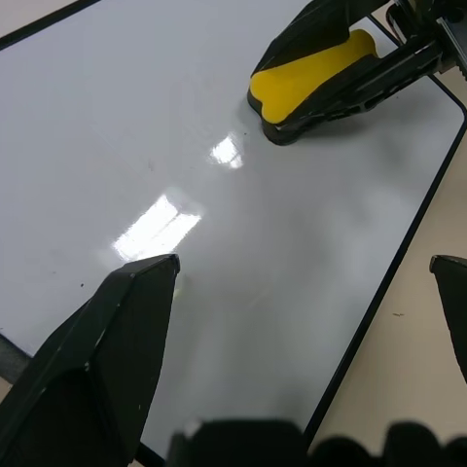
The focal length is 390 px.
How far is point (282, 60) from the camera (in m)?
0.165
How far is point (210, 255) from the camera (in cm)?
14.6
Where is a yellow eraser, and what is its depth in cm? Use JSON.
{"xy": [282, 87], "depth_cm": 16.5}
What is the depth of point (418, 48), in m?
0.148
